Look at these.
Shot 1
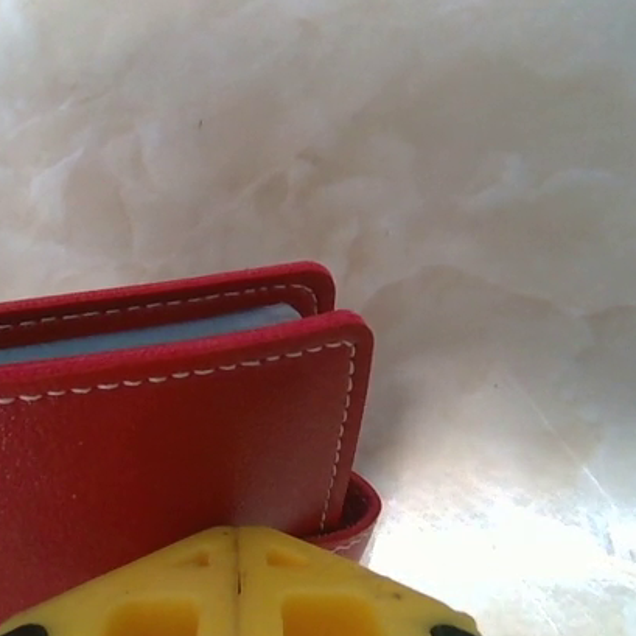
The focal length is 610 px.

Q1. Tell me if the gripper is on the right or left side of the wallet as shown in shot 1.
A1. right

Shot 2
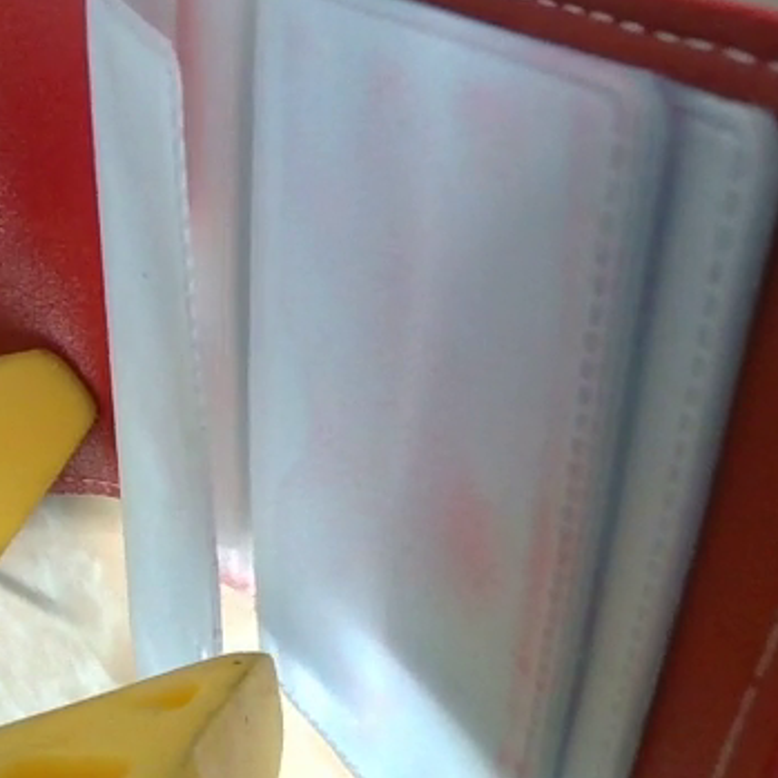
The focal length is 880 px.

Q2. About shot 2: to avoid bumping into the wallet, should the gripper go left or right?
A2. right

